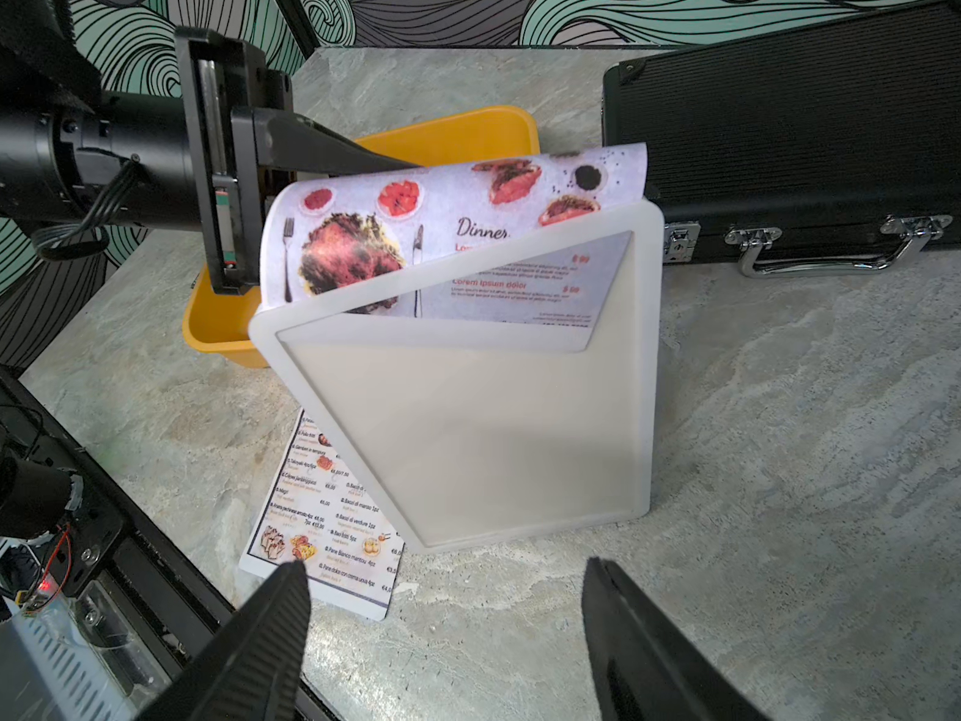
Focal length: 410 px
| end effector to the special menu at (442, 210) axial | 0.096m |
| wrist-cam TCP alignment to the special menu at (442, 210) | right by 0.002m, up by 0.063m |
| sideways offset of the holder at (473, 431) from fingertips | right by 0.019m |
| gripper approach distance the holder at (473, 431) | 0.111m |
